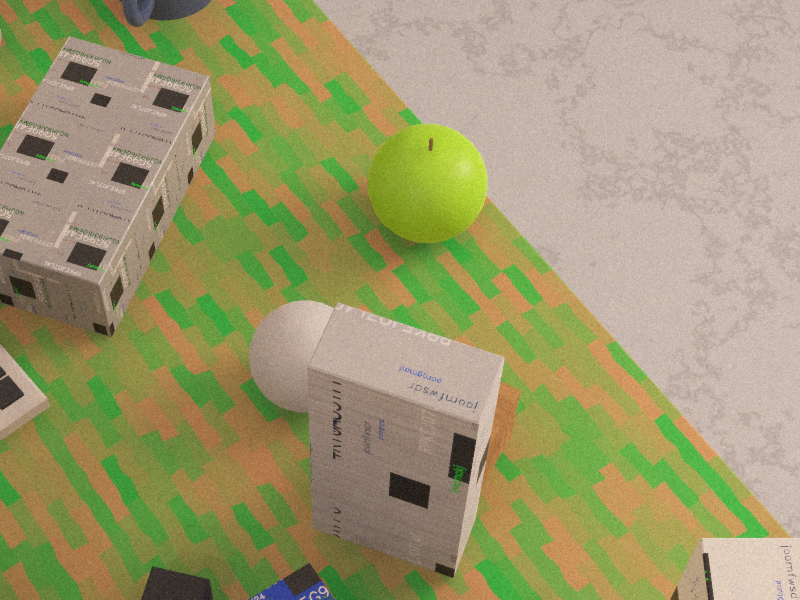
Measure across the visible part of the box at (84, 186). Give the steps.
Physical size: about 18.1 cm
Edge pixels: (22, 309), (150, 59)
Size in the image = sqrt((150 - 22)^2 + (309 - 59)^2) = 281 px
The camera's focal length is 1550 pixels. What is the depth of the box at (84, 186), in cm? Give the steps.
Depth = focal length * physical size / size in the image = 1550 * 18.1 / 281 = 99.8 cm
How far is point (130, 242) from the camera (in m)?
0.946
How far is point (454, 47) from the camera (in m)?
2.129
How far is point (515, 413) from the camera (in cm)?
91.3
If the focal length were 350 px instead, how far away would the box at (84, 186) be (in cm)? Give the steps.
Depth = focal length * physical size / size in the image = 350 * 18.1 / 281 = 22.5 cm
